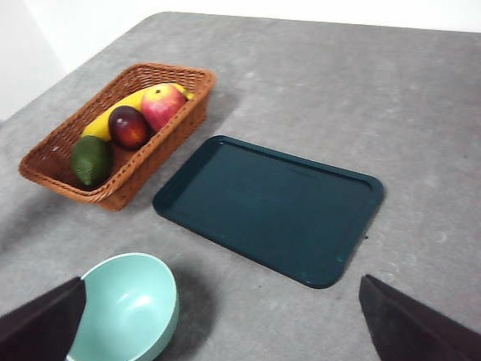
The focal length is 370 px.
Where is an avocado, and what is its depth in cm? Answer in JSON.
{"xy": [91, 158], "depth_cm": 51.9}
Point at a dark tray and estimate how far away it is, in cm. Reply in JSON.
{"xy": [293, 213], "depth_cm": 44.8}
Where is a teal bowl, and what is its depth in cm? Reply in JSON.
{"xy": [128, 324], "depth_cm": 40.3}
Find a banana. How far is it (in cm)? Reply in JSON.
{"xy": [98, 128], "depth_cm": 58.1}
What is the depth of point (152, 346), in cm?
33.1
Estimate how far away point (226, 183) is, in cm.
50.8
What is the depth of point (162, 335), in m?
0.340
